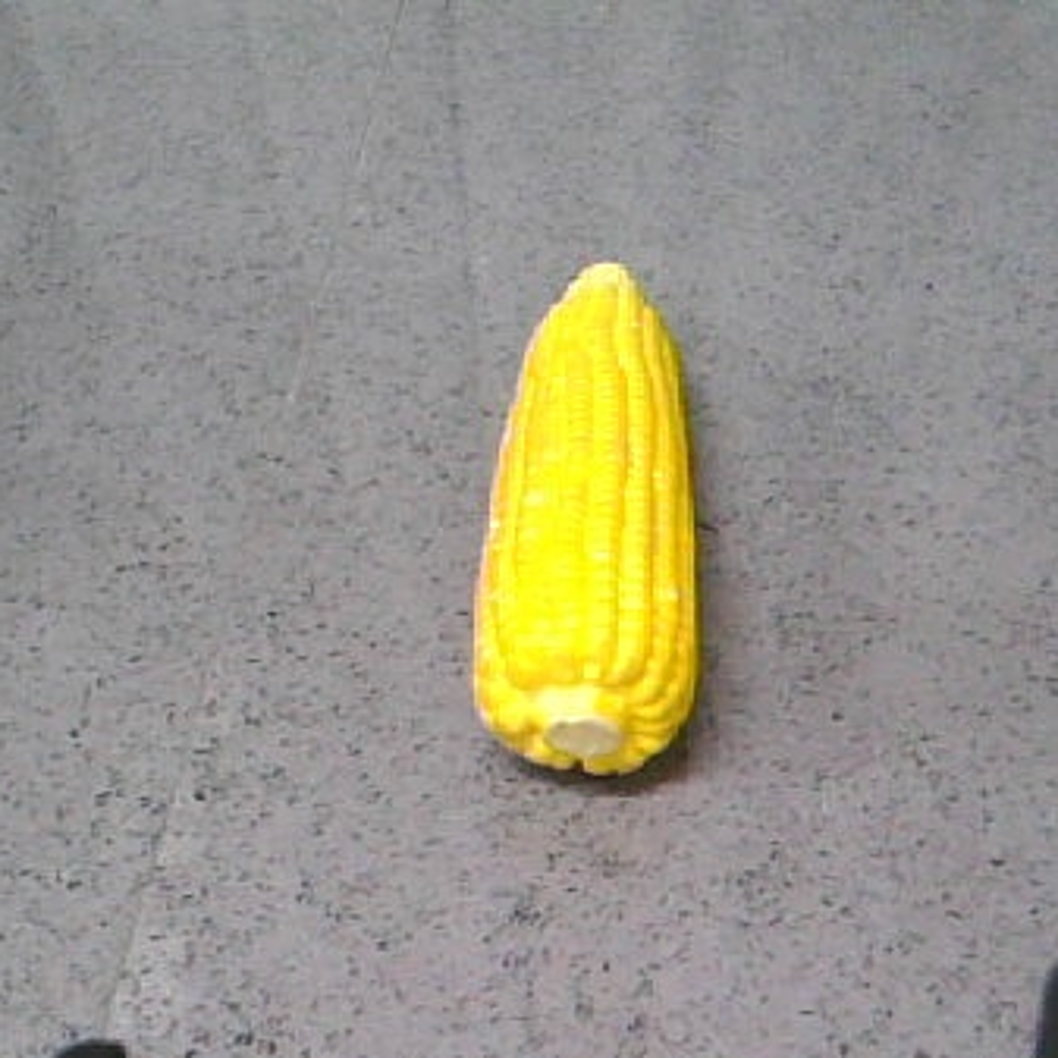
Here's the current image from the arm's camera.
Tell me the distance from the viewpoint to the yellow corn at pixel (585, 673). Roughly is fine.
13 in

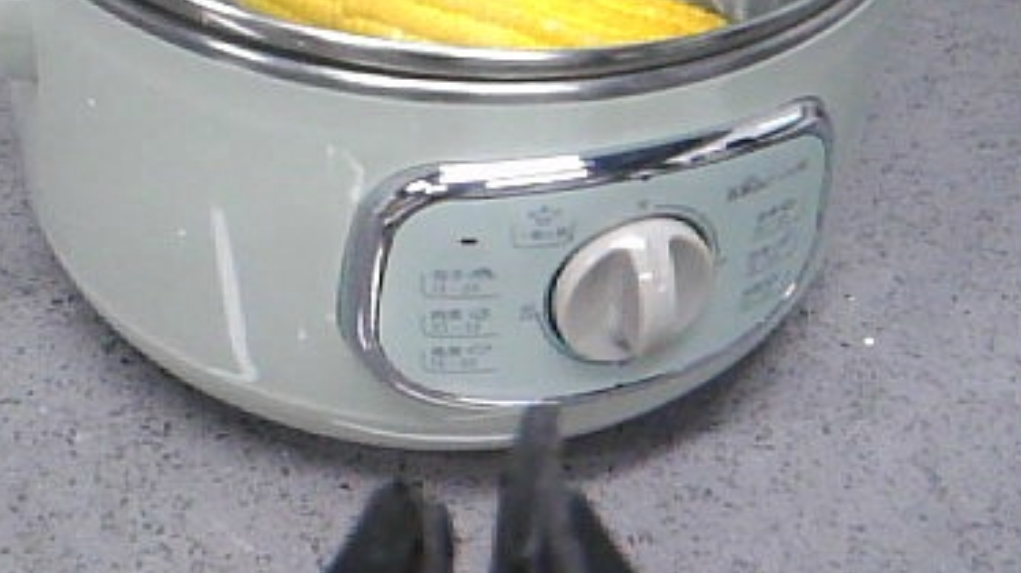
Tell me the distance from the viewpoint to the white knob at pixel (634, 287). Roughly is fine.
11 in

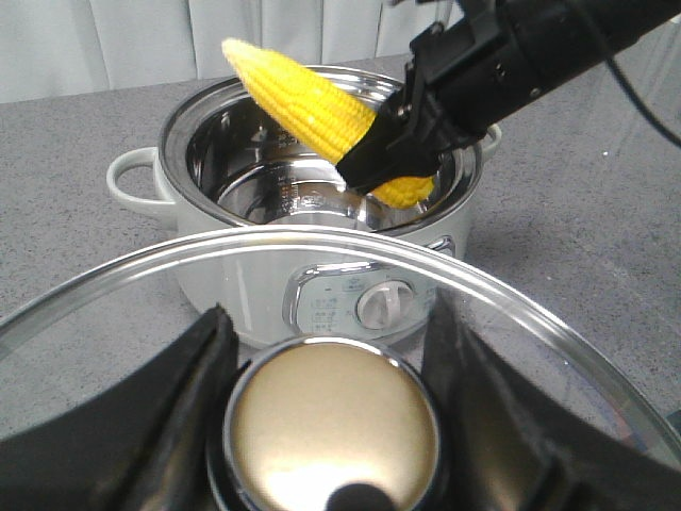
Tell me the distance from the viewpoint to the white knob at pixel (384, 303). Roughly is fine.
13 in

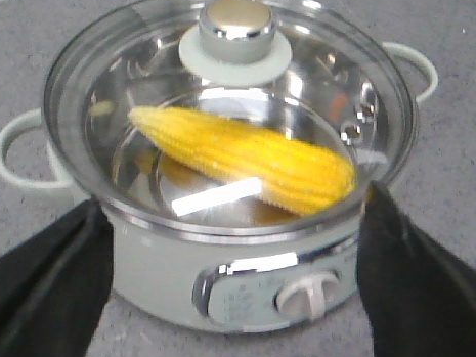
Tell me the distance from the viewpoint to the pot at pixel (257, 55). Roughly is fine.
11 in

